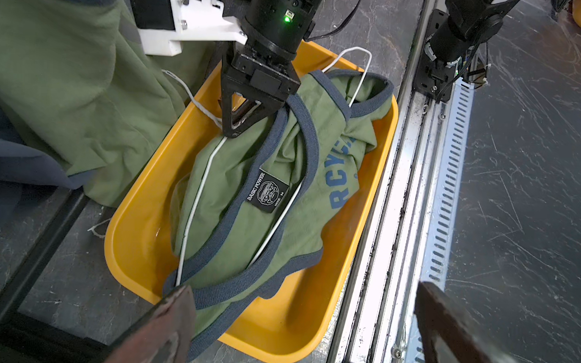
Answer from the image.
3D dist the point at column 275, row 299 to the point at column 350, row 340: 0.11 meters
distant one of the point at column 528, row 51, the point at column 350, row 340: the point at column 528, row 51
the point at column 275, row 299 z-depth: 0.34 meters
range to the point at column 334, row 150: 0.31 meters
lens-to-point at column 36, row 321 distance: 0.31 meters
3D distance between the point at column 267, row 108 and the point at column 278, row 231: 0.13 meters
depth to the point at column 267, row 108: 0.27 meters
